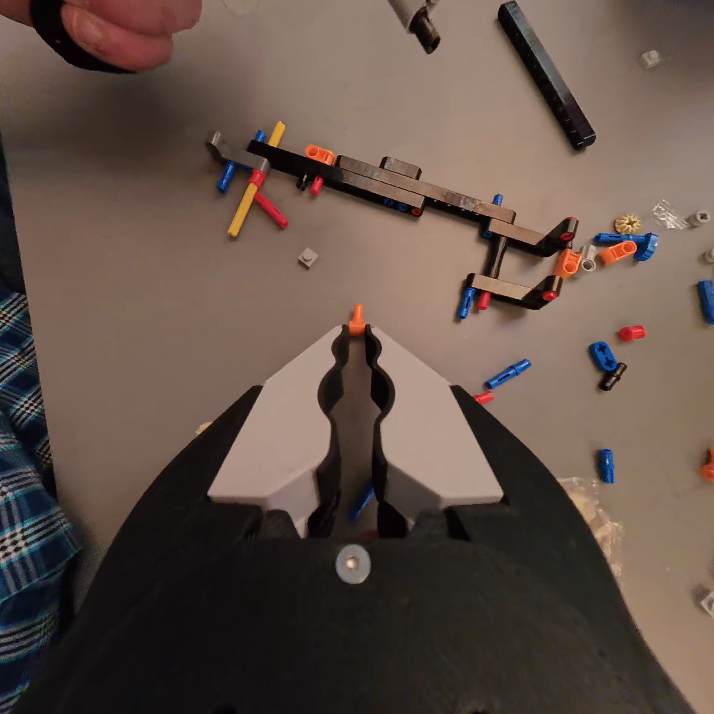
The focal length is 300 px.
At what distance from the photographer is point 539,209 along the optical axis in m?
0.169

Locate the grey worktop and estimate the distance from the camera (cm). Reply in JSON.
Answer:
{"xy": [134, 308], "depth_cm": 15.7}

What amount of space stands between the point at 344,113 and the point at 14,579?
0.256 metres

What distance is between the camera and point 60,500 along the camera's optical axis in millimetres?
142

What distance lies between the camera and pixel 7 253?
0.182m

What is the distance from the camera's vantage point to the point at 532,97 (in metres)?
0.179

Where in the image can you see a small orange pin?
(358, 319)

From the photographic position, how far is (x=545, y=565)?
5.3 centimetres

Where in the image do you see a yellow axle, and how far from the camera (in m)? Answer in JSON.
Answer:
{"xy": [243, 210], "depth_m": 0.159}

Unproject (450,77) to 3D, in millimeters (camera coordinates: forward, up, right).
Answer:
(180, 168, 56)

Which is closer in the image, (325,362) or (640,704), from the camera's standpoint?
(640,704)

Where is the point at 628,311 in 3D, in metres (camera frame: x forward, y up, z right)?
(0.160, 0.024, 0.145)

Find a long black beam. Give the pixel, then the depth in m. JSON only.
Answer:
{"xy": [543, 72], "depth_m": 0.173}

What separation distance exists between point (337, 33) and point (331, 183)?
0.104 metres

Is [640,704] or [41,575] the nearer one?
[640,704]

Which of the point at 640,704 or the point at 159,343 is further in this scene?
the point at 159,343

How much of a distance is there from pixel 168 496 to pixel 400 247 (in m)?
0.150

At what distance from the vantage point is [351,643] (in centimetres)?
4.1

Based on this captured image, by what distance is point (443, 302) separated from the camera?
16.0 cm

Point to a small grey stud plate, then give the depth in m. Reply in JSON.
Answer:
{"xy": [308, 258], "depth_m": 0.157}

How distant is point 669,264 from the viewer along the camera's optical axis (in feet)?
0.539

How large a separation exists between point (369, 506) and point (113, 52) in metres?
0.233
